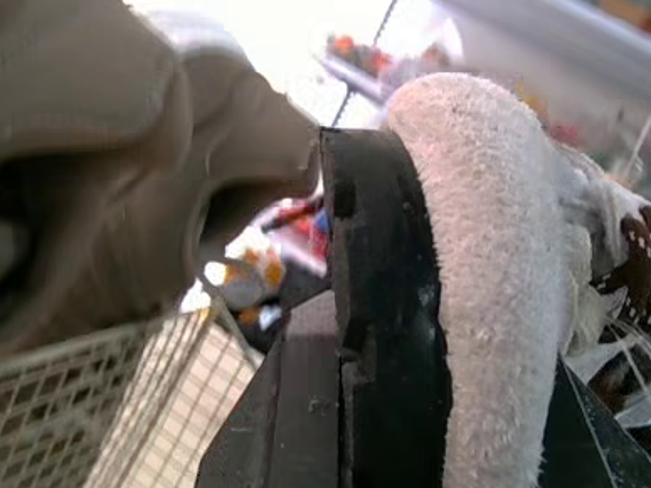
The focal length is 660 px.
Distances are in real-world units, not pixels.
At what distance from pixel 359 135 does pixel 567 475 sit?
4.3 centimetres

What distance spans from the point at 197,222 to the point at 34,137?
125 millimetres

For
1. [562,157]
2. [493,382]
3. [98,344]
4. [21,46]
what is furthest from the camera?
[98,344]

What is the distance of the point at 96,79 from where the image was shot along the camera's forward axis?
15.1cm

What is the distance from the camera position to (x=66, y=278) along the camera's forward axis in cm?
19.3

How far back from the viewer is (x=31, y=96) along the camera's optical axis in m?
0.14

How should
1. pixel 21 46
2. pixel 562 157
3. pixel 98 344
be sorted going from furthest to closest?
pixel 98 344
pixel 21 46
pixel 562 157

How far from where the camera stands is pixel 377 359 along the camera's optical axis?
0.06 m

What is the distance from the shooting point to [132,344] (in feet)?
0.90

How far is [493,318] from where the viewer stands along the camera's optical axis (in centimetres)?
6.1

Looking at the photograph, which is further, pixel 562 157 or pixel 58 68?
pixel 58 68

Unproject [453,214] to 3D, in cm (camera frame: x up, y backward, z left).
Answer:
(0.3, -6.6, -1.3)

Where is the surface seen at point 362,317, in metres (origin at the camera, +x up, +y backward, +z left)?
(-0.007, -0.063, -0.004)

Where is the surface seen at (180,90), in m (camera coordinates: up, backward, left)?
(0.038, -0.165, 0.036)

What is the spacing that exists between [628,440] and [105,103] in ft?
0.42

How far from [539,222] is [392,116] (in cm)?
2.5

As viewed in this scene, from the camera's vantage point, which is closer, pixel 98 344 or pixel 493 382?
pixel 493 382

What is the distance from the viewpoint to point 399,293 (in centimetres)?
6.4

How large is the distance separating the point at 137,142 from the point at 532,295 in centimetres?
12.1

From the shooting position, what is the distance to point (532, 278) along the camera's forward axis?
6.3cm

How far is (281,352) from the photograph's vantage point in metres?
0.08

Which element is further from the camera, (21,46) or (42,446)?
(42,446)

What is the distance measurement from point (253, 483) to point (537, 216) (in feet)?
0.12
